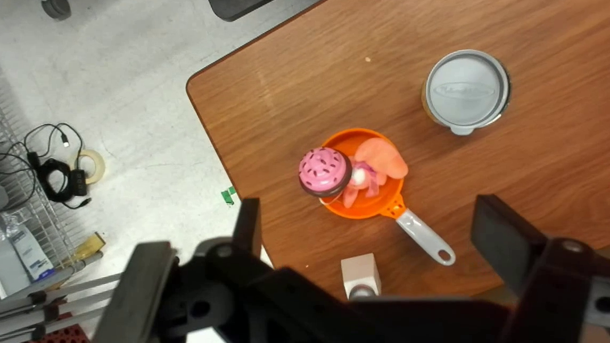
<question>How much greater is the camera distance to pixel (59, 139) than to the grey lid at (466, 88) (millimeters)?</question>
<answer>949 millimetres</answer>
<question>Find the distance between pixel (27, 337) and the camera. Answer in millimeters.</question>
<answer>852 millimetres</answer>
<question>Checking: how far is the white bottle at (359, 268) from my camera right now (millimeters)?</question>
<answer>386 millimetres</answer>
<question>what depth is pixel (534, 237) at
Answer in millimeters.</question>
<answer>122 millimetres</answer>
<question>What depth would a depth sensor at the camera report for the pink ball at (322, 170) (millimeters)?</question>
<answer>341 millimetres</answer>
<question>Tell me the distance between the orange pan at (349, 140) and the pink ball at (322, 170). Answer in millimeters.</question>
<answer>68 millimetres</answer>
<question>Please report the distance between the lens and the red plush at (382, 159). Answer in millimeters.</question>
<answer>360 millimetres</answer>
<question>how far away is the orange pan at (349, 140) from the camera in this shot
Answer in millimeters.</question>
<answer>393 millimetres</answer>
